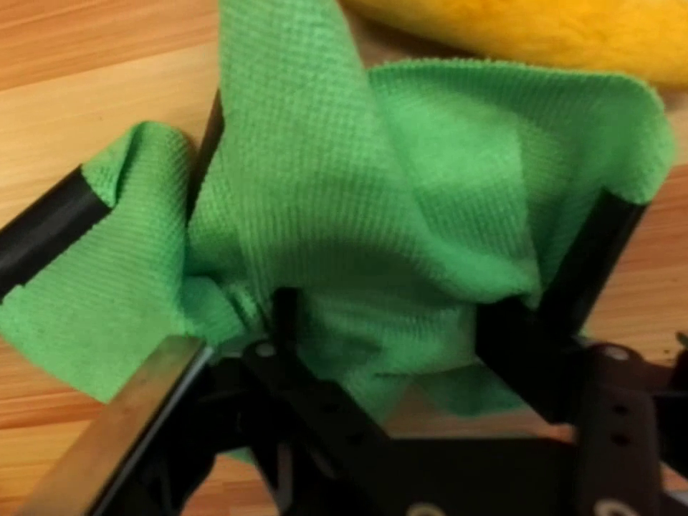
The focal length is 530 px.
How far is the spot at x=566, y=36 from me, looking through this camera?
0.135 m
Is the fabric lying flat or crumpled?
The fabric is crumpled and folded over itself.
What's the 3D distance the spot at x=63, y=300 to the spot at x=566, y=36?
0.157 m
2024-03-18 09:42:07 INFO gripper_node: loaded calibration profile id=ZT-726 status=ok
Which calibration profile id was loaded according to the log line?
ZT-726
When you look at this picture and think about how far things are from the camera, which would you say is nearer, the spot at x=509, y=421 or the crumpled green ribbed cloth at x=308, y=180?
the crumpled green ribbed cloth at x=308, y=180
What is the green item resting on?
A wooden surface
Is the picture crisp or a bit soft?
A bit soft and blurry
